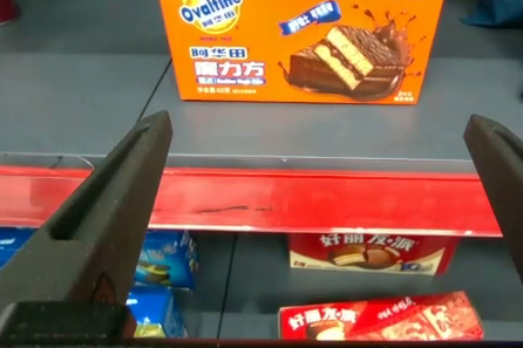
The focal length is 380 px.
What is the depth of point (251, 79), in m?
0.267
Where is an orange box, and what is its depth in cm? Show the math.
Pixel: (301, 20)
Endpoints: (164, 20), (436, 24)
Size in pixels = sqrt((436 - 164)^2 + (24 - 20)^2) = 272 px
Actual size: about 17.0 cm
Depth = focal length * actual size / size in pixels = 380 * 17.0 / 272 = 23.8 cm
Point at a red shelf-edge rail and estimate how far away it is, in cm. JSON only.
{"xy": [7, 196], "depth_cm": 24.0}
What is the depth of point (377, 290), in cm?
59.4
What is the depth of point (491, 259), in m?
0.628
